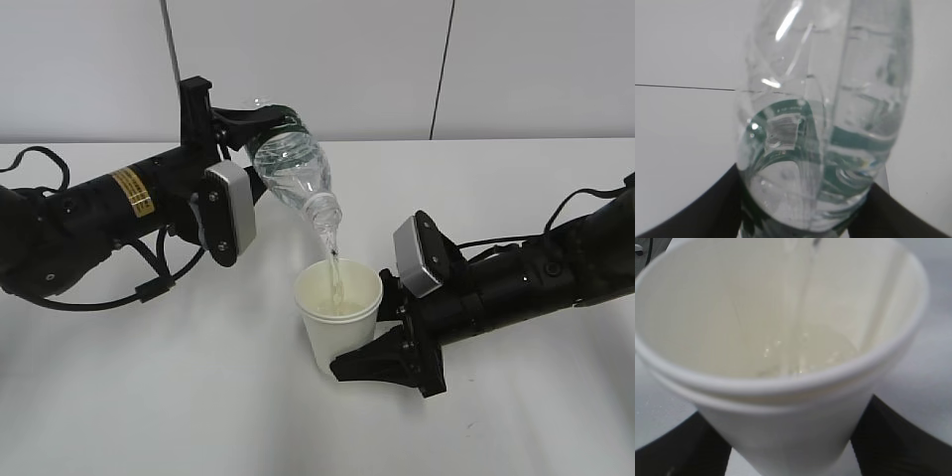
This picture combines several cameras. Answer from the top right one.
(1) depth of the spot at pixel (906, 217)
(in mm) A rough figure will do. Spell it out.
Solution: Seventy-eight millimetres
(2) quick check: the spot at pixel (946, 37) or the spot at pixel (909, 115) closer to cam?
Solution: The spot at pixel (946, 37)
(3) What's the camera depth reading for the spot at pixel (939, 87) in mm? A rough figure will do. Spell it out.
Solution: Two hundred eighty-nine millimetres
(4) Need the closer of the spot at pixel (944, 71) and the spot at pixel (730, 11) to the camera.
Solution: The spot at pixel (944, 71)
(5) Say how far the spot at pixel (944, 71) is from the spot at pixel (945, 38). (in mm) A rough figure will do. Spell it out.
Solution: Thirty-nine millimetres
